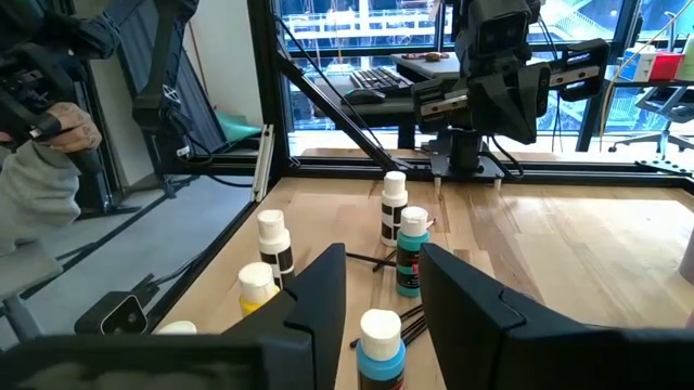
Prompt: Width of the white cap at [382, 324] please.
Response: Probably around 24 millimetres.

Prompt: I want to know how far the blue bottle at [413, 234] is from the camera.
Response: Roughly 359 millimetres from the viewpoint.

Prompt: What's the camera's distance to the white cap at [382, 324]?
Response: 229 millimetres or so.

